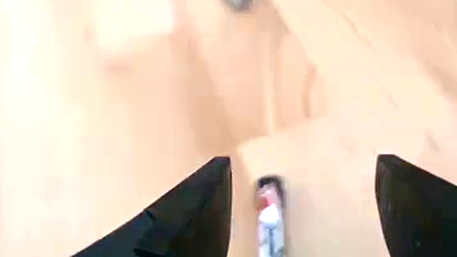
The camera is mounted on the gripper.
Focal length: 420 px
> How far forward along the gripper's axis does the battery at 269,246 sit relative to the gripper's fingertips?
18 millimetres
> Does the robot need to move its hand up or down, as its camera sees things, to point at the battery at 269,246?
down
